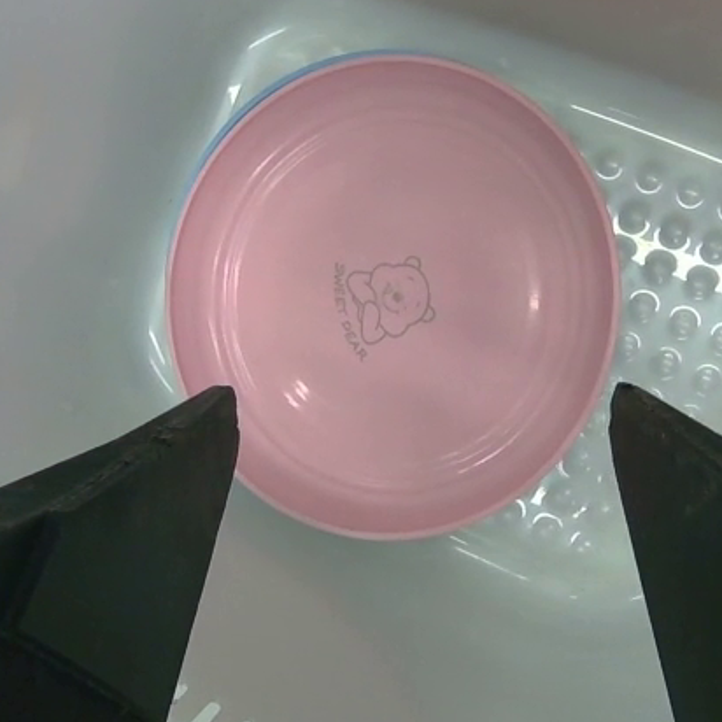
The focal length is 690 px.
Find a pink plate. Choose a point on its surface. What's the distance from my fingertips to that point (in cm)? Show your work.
Where the fingertips would meet: at (423, 403), depth ≈ 14.9 cm
Pink plate: at (391, 270), depth ≈ 30.5 cm
Forward = object depth − fingertip depth = 30.5 − 14.9 = 15.6 cm
Right of the fingertips ≈ -1.6 cm
Down from the fingertips ≈ -3.8 cm
Straight-line distance = √(forward² + right² + down²) = √(15.6² + (-1.6)² + (-3.8)²) = 16.1 cm
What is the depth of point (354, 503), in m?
0.291
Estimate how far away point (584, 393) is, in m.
0.258
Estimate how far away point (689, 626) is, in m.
0.104
